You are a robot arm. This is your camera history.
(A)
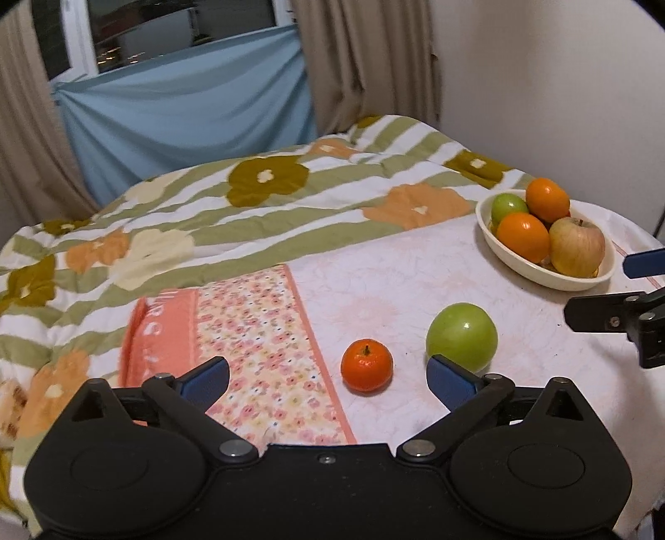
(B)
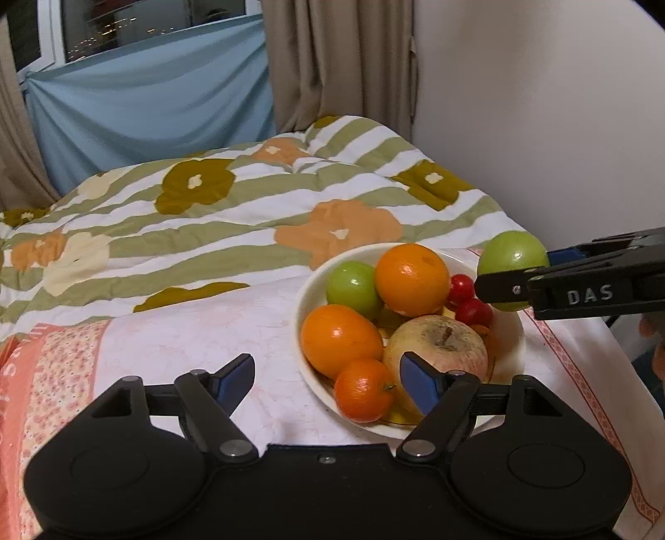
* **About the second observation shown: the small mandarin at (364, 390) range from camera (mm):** 172
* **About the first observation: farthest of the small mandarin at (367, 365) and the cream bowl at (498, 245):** cream bowl
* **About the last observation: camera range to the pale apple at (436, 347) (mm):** 183
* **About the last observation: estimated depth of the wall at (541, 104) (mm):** 623
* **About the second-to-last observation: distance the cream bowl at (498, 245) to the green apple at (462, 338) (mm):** 143
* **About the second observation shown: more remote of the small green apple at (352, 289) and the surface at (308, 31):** surface at (308, 31)
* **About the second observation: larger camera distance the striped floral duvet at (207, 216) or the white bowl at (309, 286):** striped floral duvet
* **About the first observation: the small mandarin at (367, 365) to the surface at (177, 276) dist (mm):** 593
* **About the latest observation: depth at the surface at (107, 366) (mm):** 244
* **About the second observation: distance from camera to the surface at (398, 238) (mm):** 665
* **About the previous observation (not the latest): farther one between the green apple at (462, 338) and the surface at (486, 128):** surface at (486, 128)
